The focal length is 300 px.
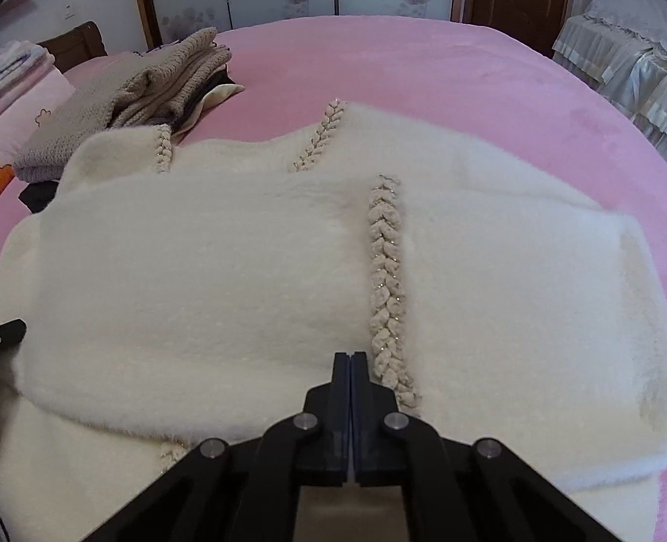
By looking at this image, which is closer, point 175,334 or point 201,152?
point 175,334

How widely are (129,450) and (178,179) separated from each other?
16.6cm

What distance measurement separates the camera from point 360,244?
0.489 feet

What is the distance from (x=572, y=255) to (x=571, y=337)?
5.6cm

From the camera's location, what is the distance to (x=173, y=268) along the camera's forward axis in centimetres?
14.3

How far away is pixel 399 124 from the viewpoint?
0.215m

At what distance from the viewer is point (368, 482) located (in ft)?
0.208

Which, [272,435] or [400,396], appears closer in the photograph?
[272,435]

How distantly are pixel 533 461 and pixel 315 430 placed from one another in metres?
0.092

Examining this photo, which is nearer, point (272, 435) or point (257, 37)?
point (272, 435)

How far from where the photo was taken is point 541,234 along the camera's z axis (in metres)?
0.147

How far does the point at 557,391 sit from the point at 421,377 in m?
0.066

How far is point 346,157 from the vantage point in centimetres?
19.6

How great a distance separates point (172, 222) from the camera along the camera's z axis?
0.160 m

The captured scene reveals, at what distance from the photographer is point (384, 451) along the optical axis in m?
0.069

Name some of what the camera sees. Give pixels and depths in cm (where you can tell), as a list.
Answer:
- braid (386, 278): 13.7 cm
- covered sofa (658, 92)

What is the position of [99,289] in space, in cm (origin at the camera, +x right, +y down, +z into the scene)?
(-13.7, 0.9, 13.6)

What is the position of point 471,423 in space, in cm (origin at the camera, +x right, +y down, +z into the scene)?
(5.3, 5.9, 9.8)
